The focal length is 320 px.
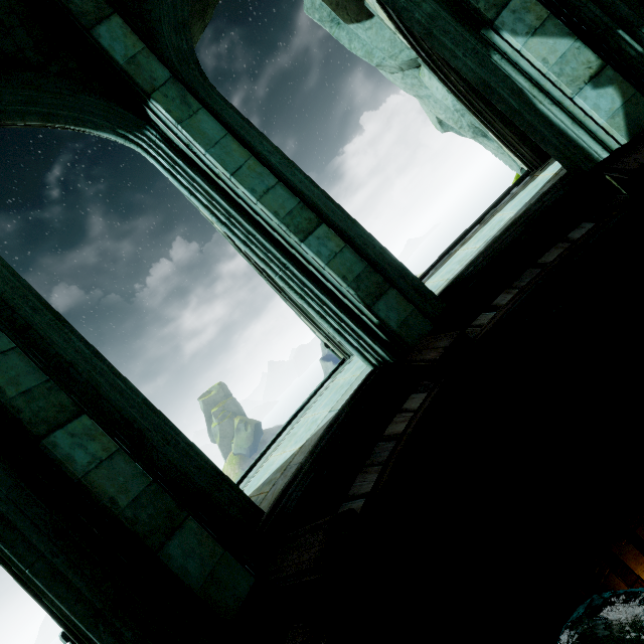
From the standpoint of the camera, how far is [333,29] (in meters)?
7.52

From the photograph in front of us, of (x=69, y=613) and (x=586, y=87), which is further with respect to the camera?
(x=586, y=87)

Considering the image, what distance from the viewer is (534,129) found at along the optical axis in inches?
153

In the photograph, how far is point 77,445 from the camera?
2473mm

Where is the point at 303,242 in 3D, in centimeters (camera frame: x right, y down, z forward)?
(-23, -101, 406)

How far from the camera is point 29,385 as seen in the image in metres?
2.53

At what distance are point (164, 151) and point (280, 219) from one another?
6.57ft

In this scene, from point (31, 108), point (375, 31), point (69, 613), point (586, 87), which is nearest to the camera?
point (69, 613)

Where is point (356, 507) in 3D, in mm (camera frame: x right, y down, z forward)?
(347, 1855, 3217)

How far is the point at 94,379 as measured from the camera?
3045 mm

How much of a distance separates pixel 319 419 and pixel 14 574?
170 inches

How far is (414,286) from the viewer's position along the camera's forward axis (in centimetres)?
434

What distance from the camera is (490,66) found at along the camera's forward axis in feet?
12.4

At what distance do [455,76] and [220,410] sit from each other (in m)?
72.9

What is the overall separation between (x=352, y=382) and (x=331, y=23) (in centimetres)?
821

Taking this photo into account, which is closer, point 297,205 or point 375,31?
point 297,205

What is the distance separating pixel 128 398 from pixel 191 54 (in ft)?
15.3

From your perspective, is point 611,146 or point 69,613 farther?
point 611,146

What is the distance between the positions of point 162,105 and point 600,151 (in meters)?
5.22

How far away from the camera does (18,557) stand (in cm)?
220

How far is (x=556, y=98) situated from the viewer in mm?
3633

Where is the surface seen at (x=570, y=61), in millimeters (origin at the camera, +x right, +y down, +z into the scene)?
(2597, -2723, 3371)

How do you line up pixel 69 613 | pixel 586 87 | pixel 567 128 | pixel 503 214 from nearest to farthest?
1. pixel 69 613
2. pixel 586 87
3. pixel 567 128
4. pixel 503 214
